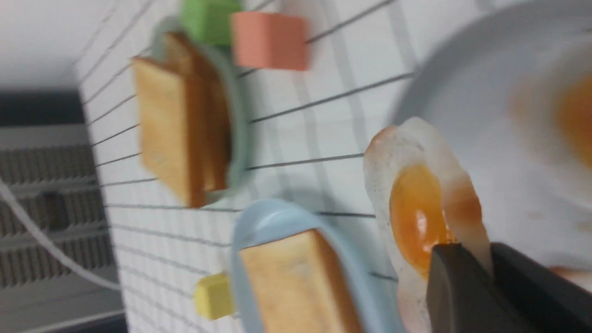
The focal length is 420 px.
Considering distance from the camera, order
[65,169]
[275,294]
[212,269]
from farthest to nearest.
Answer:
[65,169], [212,269], [275,294]

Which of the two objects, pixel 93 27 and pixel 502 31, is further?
pixel 93 27

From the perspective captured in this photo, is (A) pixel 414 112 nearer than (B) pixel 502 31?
No

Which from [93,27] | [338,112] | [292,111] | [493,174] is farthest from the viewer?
[93,27]

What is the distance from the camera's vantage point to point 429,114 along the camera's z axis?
0.206m

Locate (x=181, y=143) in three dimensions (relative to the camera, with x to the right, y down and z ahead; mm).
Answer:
(-105, -26, 357)

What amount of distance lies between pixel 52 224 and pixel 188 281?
2.176 feet

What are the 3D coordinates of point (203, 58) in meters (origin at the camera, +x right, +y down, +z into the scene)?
(-0.085, -0.098, 0.354)

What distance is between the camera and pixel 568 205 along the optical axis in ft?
0.551

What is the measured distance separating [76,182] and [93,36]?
0.551 m

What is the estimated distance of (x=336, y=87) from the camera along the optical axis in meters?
0.255

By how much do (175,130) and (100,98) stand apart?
337mm

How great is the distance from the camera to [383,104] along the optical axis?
23.1 cm

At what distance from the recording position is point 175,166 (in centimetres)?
37.8

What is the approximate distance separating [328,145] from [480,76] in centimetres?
11.1

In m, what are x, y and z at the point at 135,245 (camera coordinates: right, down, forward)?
(-0.253, 0.107, 0.631)

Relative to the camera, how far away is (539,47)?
0.524 feet

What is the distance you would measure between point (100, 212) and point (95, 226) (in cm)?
3.7

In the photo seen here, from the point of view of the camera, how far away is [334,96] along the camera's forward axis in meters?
0.259

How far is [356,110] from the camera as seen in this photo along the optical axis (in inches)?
9.71

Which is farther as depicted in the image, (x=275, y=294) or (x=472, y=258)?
(x=275, y=294)

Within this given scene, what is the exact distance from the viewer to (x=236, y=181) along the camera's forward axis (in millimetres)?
372

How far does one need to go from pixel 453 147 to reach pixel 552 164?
4.5 centimetres
